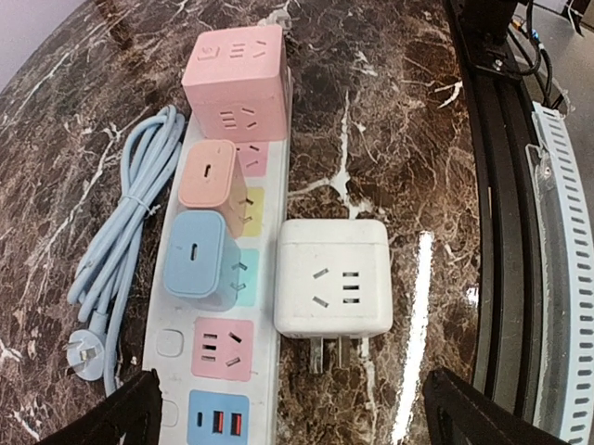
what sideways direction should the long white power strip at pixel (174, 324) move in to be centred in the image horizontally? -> right
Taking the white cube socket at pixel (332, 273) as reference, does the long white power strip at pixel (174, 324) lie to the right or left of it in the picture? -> left
